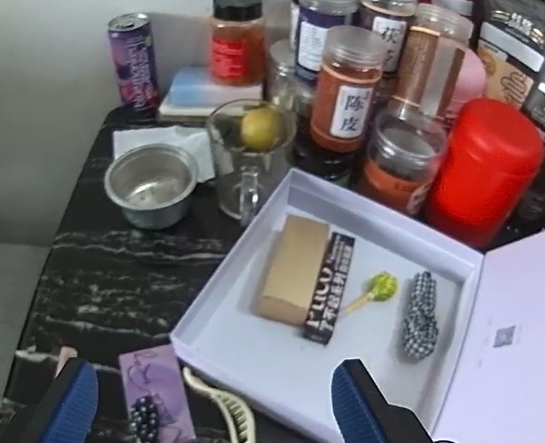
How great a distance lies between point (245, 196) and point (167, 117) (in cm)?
23.7

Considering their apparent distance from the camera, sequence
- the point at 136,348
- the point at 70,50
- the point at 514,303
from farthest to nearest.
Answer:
the point at 70,50 → the point at 136,348 → the point at 514,303

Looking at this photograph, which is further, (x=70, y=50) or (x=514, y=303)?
(x=70, y=50)

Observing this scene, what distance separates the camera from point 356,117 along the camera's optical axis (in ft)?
1.344

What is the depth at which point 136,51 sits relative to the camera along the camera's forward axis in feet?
1.648

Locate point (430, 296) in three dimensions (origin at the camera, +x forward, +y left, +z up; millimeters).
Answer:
(408, -158, -71)

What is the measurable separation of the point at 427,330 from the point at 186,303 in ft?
0.761

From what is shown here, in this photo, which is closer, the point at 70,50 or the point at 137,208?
the point at 137,208

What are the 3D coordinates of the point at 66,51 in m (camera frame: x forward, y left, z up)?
(0.544, 0.289, 0.253)

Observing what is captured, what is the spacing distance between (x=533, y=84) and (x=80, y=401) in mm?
510

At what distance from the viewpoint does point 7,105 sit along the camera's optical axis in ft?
1.990

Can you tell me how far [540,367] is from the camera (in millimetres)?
250

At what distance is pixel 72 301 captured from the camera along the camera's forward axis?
1.309 ft

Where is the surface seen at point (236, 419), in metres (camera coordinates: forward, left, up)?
(0.328, 0.026, -0.161)

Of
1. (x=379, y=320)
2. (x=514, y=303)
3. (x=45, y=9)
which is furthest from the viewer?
(x=45, y=9)

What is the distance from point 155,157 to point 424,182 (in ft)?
0.974

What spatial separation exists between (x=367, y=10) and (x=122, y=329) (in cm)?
39.1

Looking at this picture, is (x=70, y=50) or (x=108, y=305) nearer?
(x=108, y=305)

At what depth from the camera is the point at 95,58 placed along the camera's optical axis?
1.827 ft

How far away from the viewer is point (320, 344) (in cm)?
38.9

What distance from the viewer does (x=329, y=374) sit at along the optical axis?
37.3cm

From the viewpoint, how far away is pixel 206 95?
0.536 metres

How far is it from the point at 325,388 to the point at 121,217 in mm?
288
